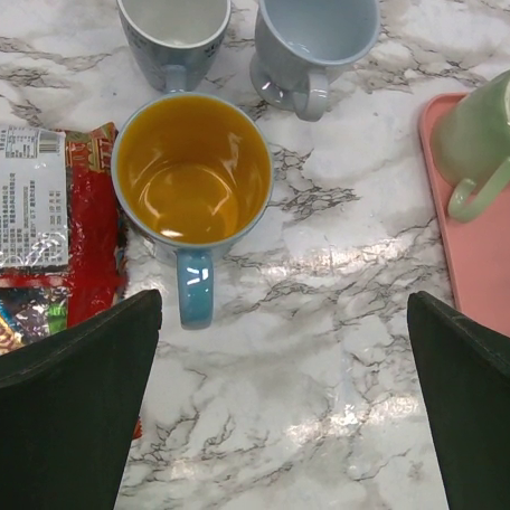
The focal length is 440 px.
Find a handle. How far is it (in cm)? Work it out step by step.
Location: (195, 268)
Endpoints: (178, 290), (213, 290)
Span in the image = 213 − 178 = 35 px
Actual span ≈ 1.8 cm
Depth = focal length × actual span ÷ span in the image = 440 × 1.8 ÷ 35 = 22.6 cm
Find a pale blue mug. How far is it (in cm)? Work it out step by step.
Location: (319, 18)
Endpoints: (255, 39), (368, 50)
Span in the image = √((368 − 255)² + (50 − 39)²) = 114 px
Actual span ≈ 7.7 cm
Depth = focal length × actual span ÷ span in the image = 440 × 7.7 ÷ 114 = 29.7 cm
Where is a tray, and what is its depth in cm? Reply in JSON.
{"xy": [503, 255], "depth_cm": 41.5}
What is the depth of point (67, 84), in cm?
32.6
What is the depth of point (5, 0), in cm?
32.2
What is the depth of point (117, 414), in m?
0.115
